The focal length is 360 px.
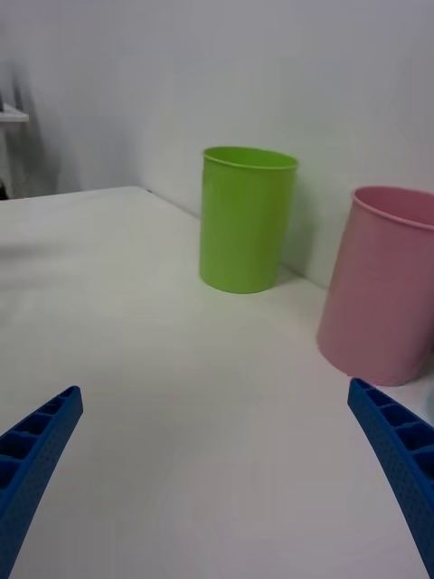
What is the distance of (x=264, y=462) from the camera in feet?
1.17

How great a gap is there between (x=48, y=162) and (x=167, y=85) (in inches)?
44.44

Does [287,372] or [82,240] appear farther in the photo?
[82,240]

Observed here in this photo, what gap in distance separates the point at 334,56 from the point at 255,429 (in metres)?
0.55

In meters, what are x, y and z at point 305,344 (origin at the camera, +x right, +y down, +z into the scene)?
(0.136, 0.077, 0.526)

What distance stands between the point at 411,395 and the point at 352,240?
0.22 m

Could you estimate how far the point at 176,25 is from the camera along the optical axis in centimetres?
77.7

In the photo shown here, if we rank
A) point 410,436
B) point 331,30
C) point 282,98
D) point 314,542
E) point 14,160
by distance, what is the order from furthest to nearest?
point 14,160
point 282,98
point 331,30
point 314,542
point 410,436

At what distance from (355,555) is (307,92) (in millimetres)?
626

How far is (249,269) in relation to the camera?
608mm

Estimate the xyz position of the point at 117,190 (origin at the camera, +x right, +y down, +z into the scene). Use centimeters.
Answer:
(-29.1, -31.1, 108.3)

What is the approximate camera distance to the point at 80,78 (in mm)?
1218

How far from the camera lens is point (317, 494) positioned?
0.33 m

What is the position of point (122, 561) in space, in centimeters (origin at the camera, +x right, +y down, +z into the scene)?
(-7.1, 21.1, 27.4)

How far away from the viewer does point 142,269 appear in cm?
67.5

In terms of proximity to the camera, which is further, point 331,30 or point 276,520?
point 331,30

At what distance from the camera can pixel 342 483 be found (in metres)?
0.34

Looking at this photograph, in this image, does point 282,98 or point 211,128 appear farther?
point 211,128

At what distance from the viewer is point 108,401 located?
0.41 m

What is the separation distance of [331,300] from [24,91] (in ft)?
6.25

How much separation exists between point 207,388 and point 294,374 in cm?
11.9

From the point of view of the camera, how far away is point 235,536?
0.30 metres

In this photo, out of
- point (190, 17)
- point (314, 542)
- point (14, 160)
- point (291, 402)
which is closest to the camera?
point (314, 542)
